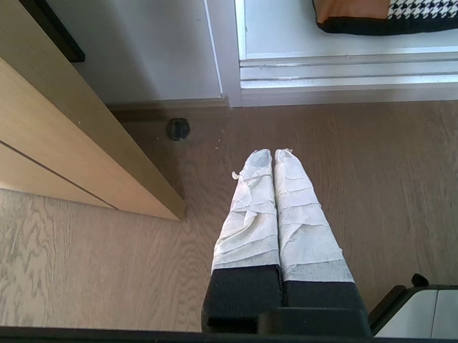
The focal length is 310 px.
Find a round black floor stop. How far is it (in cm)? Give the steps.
Location: (177, 128)
Opposite edges: (165, 129), (190, 129)
Size in pixels = 190 - 165 = 25 px
Physical size: about 6.4 cm
Depth = focal length * physical size / size in pixels = 310 * 6.4 / 25 = 79.4 cm
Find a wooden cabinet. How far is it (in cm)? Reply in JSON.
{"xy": [29, 123], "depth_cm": 31.4}
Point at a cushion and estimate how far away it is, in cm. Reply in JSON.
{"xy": [406, 16], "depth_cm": 72.8}
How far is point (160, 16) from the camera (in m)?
0.541
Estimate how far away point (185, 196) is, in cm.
76.4
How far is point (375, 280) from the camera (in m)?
0.685
